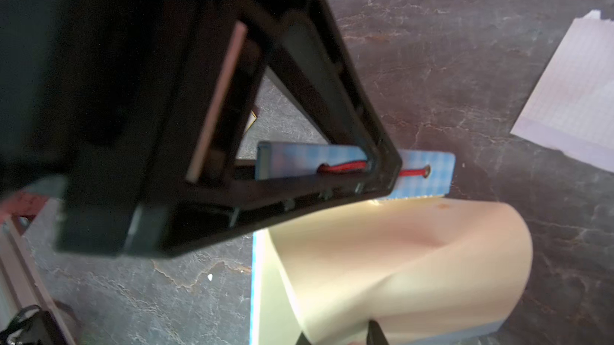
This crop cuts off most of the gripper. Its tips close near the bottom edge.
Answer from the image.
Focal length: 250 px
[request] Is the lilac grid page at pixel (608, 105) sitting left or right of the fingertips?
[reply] right
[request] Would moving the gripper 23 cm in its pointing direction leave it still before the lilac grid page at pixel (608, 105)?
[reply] no
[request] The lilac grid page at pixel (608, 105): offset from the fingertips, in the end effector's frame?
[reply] 20.4 cm right; 6.1 cm up; 13.7 cm forward
